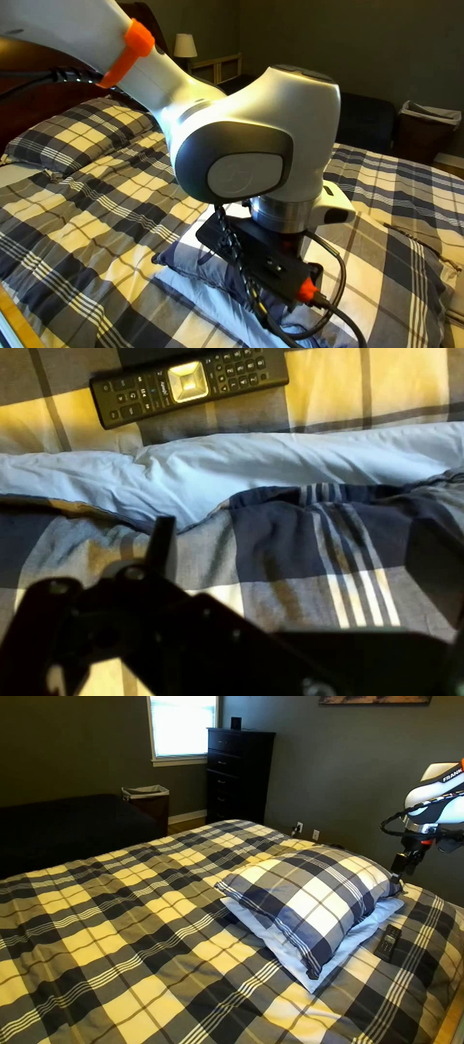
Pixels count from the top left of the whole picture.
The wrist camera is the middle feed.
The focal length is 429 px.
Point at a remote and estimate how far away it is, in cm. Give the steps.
Pixel: (146, 394)
Edge pixels: (94, 404), (284, 355)
Apparent span = √((284 − 94)² + (404 − 355)²) = 196 px
Real span ≈ 18.7 cm
Depth = focal length × real span ÷ apparent span = 429 × 18.7 ÷ 196 = 40.9 cm
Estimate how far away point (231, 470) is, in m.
0.410
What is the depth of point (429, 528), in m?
0.144
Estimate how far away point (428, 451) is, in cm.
41.2
